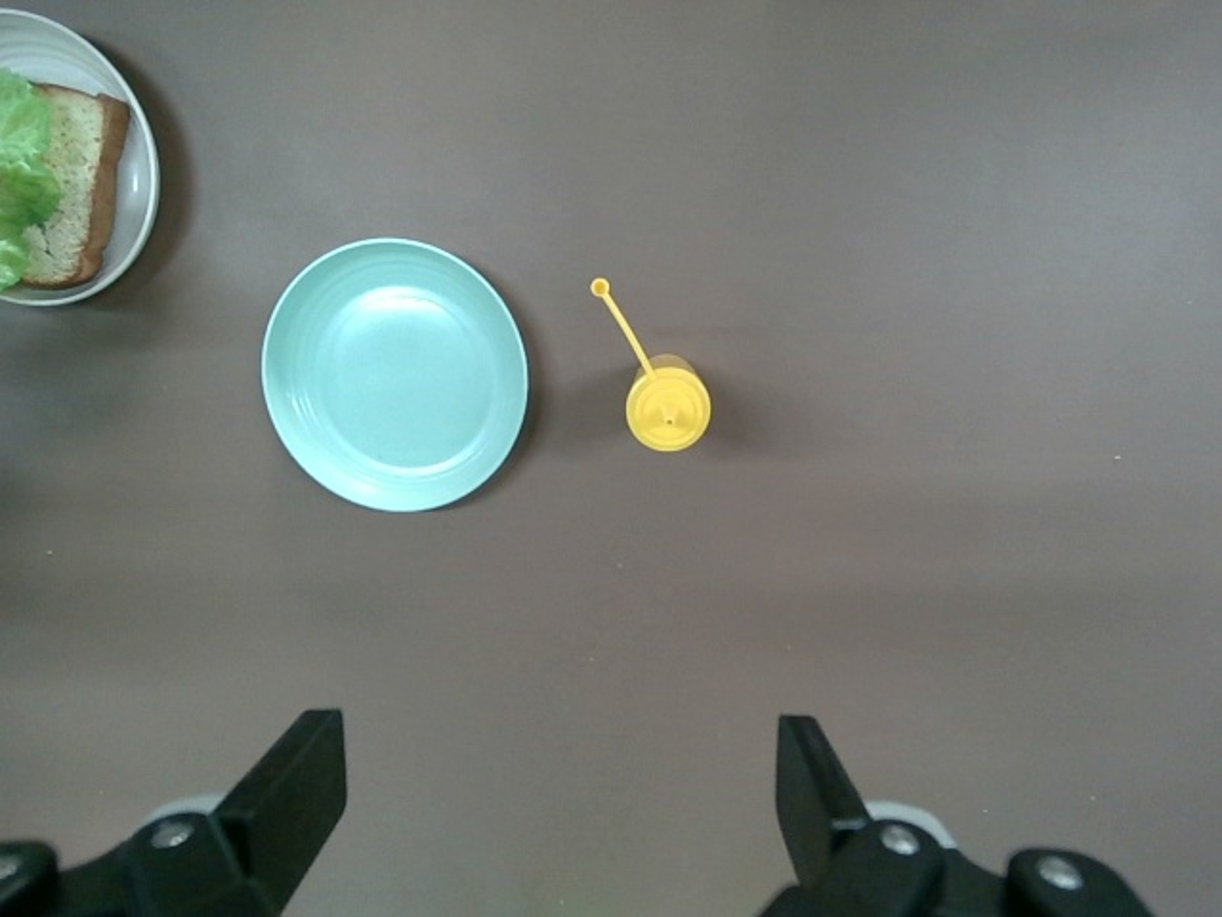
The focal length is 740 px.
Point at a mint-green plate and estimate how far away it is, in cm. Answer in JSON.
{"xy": [396, 381], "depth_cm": 56.1}
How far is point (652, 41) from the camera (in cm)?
51.1
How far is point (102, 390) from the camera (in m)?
0.582
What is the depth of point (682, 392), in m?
0.407
